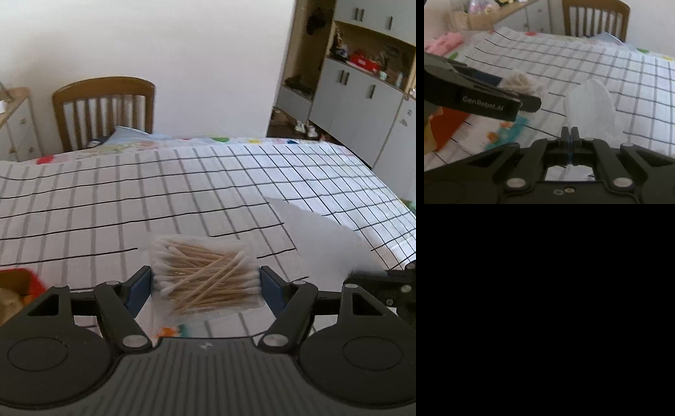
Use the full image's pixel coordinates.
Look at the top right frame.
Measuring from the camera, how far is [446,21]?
80.8 cm

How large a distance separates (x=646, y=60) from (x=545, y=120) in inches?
12.49

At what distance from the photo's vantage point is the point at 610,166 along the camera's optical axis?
2.68 inches

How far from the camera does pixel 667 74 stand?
0.379 meters

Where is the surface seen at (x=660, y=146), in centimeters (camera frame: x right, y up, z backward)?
(18.1, -7.7, -25.4)

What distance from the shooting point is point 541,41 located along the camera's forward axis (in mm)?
558

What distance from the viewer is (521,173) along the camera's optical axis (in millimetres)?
66

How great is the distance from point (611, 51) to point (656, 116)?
9.79 inches

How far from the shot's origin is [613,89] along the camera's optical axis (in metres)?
0.366

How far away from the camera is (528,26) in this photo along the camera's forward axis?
991 millimetres

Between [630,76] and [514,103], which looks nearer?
[514,103]

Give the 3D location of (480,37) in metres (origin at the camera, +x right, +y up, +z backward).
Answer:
(-0.282, 0.250, -0.651)

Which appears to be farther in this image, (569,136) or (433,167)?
(433,167)

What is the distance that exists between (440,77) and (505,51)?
0.447 metres

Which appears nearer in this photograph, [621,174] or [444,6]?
[621,174]

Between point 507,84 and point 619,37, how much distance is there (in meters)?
0.947

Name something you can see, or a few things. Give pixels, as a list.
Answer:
- white tissue (591, 103)

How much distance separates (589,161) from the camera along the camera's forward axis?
3.74 inches
